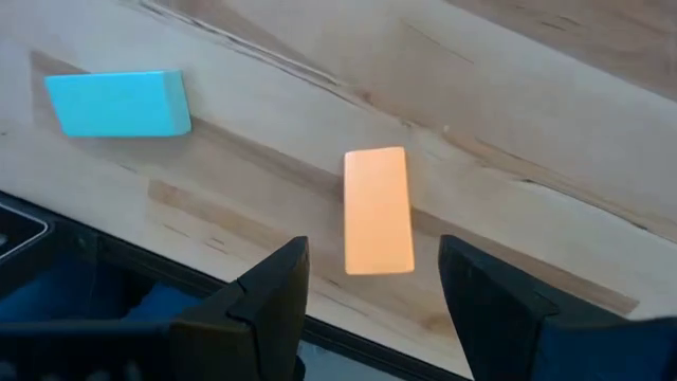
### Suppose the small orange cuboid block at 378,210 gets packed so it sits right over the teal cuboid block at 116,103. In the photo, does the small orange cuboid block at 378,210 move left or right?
left

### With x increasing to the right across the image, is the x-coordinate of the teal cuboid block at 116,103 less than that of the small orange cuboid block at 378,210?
yes

